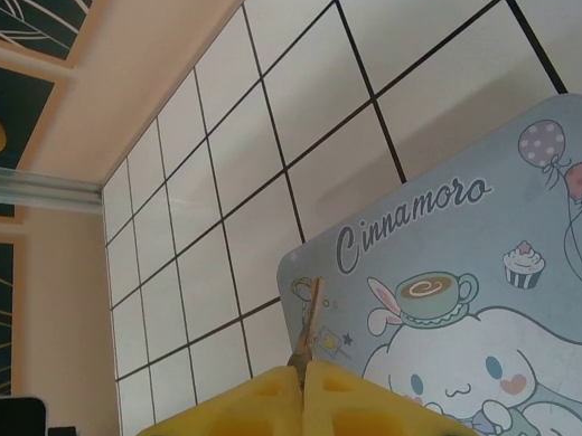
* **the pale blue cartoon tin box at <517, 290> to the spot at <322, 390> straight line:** 110 mm
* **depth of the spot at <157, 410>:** 503 mm
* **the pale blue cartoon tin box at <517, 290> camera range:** 157 mm
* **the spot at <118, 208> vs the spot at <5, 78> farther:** the spot at <118, 208>
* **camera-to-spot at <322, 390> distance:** 77 mm
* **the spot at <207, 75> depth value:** 492 mm
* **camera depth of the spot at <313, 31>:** 367 mm
